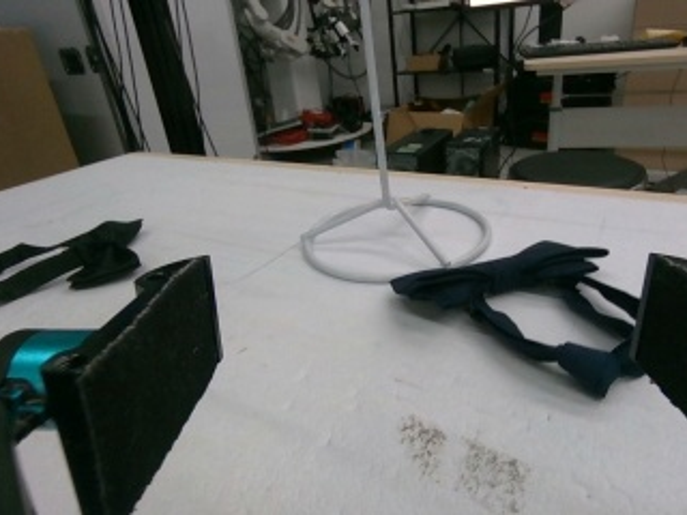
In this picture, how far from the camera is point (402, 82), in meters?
Point (402, 82) sits about 3.357 m away.

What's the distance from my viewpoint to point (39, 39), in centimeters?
About 213.4 cm from the camera.

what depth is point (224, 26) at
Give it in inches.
95.9 in or so.

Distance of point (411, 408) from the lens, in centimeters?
Roughly 19.3 cm from the viewpoint.

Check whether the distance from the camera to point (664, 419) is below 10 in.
yes

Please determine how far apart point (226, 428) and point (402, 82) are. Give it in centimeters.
~346.5 cm

